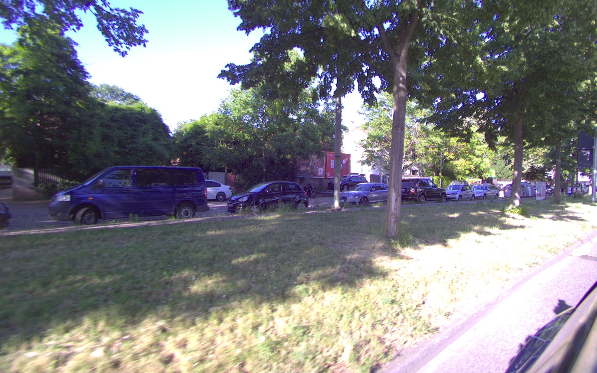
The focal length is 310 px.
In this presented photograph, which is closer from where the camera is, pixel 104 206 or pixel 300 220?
pixel 300 220

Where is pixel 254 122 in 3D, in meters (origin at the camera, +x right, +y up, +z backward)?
(-3.79, 5.50, -29.40)

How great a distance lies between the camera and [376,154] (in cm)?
3962

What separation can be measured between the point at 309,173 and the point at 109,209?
74.2 feet

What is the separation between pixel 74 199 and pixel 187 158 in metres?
18.9

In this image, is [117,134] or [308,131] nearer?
[117,134]

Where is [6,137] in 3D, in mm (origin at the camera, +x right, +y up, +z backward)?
(-14074, 2128, -15091)

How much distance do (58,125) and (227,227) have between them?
684 inches

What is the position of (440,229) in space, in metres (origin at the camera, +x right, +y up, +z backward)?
(3.85, -1.19, -8.13)

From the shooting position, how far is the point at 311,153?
1073 inches

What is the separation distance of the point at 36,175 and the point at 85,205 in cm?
1241

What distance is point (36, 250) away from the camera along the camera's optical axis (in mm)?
5113

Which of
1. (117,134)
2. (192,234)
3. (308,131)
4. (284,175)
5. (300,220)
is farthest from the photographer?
(284,175)

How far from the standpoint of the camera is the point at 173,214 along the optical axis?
10.7m

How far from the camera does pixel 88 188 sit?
30.7ft

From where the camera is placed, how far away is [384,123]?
130 feet

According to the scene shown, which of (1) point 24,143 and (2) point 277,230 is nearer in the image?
(2) point 277,230

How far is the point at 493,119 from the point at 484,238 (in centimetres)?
1069

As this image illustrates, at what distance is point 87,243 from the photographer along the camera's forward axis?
18.2 ft

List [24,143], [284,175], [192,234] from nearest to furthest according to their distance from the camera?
[192,234], [24,143], [284,175]

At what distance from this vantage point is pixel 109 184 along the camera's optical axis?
32.0ft

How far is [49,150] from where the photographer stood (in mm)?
18431

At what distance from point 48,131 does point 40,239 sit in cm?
1470
